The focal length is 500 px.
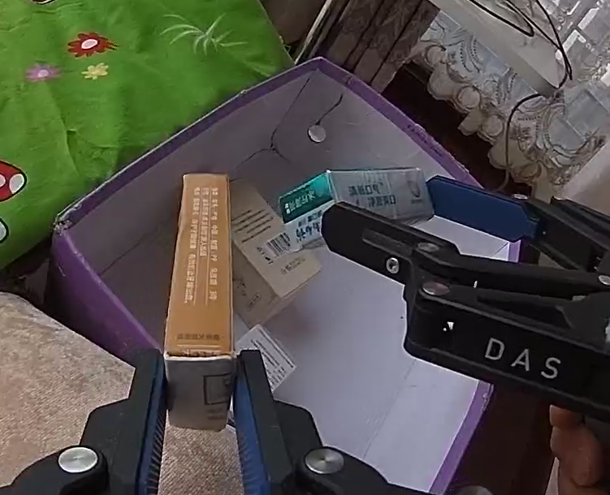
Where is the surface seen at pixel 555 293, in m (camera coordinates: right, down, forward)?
(0.072, 0.013, 0.130)

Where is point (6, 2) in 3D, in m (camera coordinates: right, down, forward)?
(-0.216, -0.188, 0.296)

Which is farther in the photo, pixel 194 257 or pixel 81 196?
pixel 81 196

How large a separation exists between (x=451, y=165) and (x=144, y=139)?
0.27 m

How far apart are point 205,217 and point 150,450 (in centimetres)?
7.2

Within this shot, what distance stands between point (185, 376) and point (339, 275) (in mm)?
342

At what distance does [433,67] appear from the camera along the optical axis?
1669 mm

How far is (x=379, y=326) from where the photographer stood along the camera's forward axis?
0.43 m

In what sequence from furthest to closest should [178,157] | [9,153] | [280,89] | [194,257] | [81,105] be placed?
[280,89]
[178,157]
[81,105]
[9,153]
[194,257]

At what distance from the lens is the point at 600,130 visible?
4.935 ft

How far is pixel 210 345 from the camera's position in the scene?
107mm

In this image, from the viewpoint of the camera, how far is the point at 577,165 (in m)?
1.56

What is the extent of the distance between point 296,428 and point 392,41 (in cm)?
157.1

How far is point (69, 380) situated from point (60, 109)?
0.18 m

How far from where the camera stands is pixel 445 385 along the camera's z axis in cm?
35.7

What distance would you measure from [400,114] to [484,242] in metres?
0.14

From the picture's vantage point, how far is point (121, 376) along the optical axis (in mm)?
171

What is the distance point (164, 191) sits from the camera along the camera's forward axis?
1.065 ft

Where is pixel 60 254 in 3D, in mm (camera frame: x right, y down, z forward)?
(-115, 4, 217)

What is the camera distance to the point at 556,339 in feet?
0.36

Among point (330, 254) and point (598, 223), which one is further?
point (330, 254)

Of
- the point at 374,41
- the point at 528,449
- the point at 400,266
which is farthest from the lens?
the point at 374,41

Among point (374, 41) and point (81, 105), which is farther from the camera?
point (374, 41)
